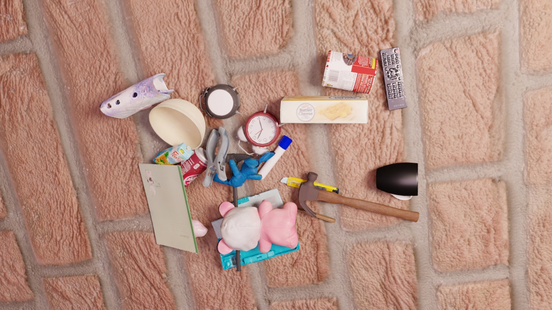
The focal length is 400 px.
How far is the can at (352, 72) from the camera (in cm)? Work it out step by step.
Edges: (325, 68), (375, 76)
True size across the line of sight ~ 12.3 cm
Size in pixels = sqrt((375 - 325)**2 + (76 - 68)**2) = 51 px
Distance = focal length * true size / size in pixels = 400 * 12.3 / 51 = 96.5 cm
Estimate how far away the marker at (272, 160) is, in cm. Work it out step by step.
Edges: (289, 138), (261, 178)
True size across the line of sight ~ 13.4 cm
Size in pixels = sqrt((289 - 261)**2 + (178 - 138)**2) = 49 px
Distance = focal length * true size / size in pixels = 400 * 13.4 / 49 = 109.4 cm
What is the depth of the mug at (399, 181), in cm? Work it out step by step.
Edges: (375, 181), (418, 181)
True size across the line of sight ~ 10.9 cm
Size in pixels = 418 - 375 = 43 px
Distance = focal length * true size / size in pixels = 400 * 10.9 / 43 = 101.4 cm
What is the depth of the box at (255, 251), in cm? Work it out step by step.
Edges: (222, 266), (298, 244)
True size across the line of sight ~ 22.2 cm
Size in pixels = sqrt((298 - 222)**2 + (266 - 244)**2) = 79 px
Distance = focal length * true size / size in pixels = 400 * 22.2 / 79 = 112.4 cm
